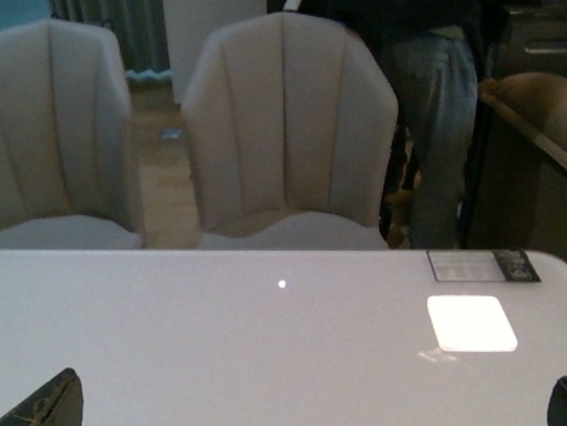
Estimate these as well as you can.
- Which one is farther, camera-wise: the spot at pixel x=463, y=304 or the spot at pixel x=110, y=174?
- I think the spot at pixel x=110, y=174.
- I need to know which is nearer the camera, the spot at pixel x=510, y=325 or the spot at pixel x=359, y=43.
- Looks like the spot at pixel x=510, y=325.
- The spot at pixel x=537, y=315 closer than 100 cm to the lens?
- yes
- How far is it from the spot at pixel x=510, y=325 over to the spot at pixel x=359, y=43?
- Around 69.7 cm, point to point.
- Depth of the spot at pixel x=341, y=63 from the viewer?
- 117.7 cm.
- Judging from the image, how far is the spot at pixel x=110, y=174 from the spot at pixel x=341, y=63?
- Best guess: 54.1 cm.
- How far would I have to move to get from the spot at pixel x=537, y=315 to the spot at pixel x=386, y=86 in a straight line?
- I'd say 61.6 cm.
